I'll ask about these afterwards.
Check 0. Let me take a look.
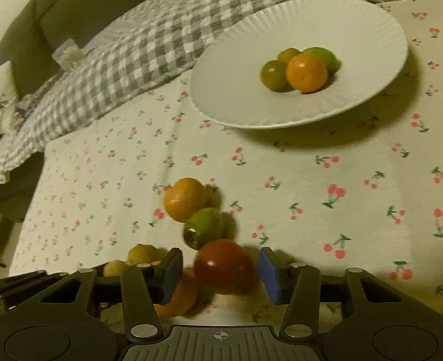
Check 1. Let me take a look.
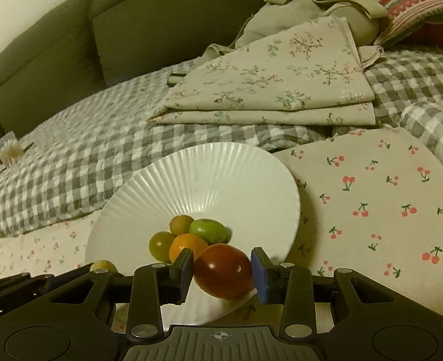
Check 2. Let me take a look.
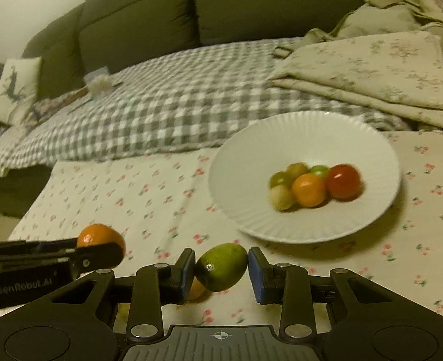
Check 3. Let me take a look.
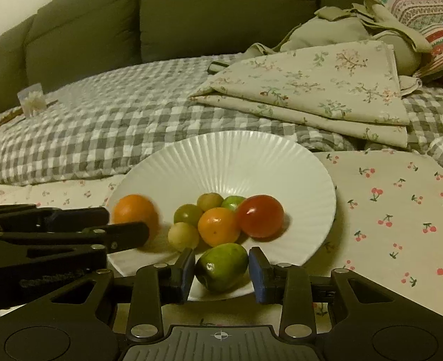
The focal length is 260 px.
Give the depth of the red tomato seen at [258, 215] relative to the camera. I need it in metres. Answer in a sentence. Looking through the camera, the red tomato seen at [258, 215] is about 0.197 metres away.
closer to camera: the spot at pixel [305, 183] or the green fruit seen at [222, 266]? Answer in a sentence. Looking at the spot at pixel [305, 183] and the green fruit seen at [222, 266], the camera sits closer to the green fruit seen at [222, 266].
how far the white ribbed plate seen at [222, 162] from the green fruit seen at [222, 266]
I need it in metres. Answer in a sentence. As the crow flies, the white ribbed plate seen at [222, 162] to the green fruit seen at [222, 266] is 0.180 metres.
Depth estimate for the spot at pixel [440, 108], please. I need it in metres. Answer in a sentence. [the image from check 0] The scene depth at the spot at pixel [440, 108] is 0.147 metres.
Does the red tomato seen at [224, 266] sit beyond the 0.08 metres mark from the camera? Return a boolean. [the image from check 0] true
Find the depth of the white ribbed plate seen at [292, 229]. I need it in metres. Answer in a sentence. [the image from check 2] Measured from the camera, the white ribbed plate seen at [292, 229] is 0.223 metres away.
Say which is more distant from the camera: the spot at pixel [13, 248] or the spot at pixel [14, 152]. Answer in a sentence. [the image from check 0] Of the two, the spot at pixel [13, 248] and the spot at pixel [14, 152], the farther is the spot at pixel [13, 248].
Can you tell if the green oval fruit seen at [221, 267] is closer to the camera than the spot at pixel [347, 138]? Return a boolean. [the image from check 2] true
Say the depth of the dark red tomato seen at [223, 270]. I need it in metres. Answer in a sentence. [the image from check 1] Along the camera's viewing axis, the dark red tomato seen at [223, 270] is 0.129 metres out.
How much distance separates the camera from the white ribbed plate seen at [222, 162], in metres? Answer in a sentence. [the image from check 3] The white ribbed plate seen at [222, 162] lies at roughly 0.298 metres from the camera.
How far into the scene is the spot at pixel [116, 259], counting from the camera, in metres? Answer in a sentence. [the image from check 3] In camera coordinates, the spot at pixel [116, 259] has a depth of 0.187 metres.
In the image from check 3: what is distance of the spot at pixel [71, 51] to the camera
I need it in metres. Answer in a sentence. The estimated depth of the spot at pixel [71, 51] from the camera is 0.775 metres.
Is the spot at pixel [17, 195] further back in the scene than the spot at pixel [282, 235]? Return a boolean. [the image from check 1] true
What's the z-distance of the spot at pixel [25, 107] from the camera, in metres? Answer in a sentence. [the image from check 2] The spot at pixel [25, 107] appears at a camera distance of 1.003 metres.
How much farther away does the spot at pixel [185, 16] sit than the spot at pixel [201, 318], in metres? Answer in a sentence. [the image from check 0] The front-to-back separation from the spot at pixel [201, 318] back to the spot at pixel [185, 16] is 0.181 metres.
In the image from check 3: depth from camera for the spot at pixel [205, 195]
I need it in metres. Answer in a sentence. The distance from the camera to the spot at pixel [205, 195] comes out to 0.248 metres.
